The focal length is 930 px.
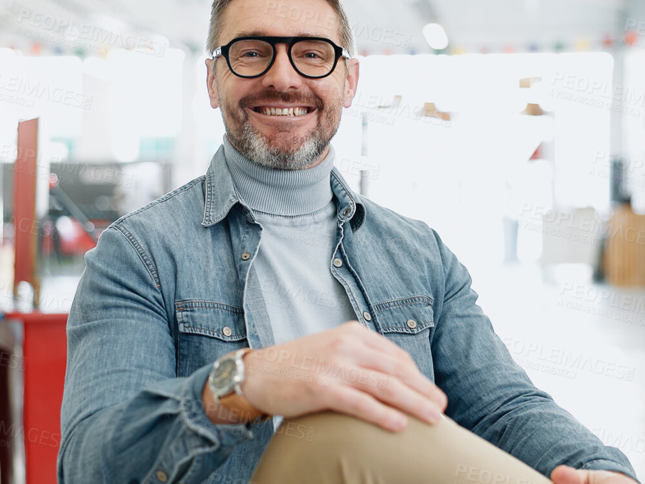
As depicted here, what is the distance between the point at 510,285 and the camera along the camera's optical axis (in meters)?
12.0

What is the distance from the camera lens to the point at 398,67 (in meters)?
10.3

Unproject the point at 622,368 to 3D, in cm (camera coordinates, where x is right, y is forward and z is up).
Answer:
(213, 657, -90)

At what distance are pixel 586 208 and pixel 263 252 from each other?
13150 mm

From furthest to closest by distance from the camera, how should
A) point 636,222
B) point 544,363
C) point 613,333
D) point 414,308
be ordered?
1. point 636,222
2. point 613,333
3. point 544,363
4. point 414,308

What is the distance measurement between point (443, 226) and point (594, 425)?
8227 millimetres

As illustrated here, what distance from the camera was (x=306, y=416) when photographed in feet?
3.51

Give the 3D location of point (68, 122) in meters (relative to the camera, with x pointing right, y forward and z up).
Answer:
(-4.30, 15.97, 2.02)

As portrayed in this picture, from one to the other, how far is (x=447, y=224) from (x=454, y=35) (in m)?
5.27

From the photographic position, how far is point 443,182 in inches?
490

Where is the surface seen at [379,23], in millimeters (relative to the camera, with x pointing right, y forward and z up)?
(1016, 16683, 3888)

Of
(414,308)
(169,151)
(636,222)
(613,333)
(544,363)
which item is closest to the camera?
(414,308)

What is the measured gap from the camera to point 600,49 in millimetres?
14816

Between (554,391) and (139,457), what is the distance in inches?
197

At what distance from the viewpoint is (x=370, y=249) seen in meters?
1.57

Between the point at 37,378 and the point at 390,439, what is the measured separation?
221 cm

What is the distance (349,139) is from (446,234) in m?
4.43

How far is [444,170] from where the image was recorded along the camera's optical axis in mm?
12365

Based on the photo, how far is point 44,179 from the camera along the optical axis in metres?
3.25

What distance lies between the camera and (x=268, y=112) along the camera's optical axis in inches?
59.0

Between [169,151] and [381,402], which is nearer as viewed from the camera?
[381,402]

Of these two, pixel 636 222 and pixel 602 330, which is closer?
pixel 602 330

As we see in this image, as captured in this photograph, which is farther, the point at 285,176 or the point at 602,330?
the point at 602,330
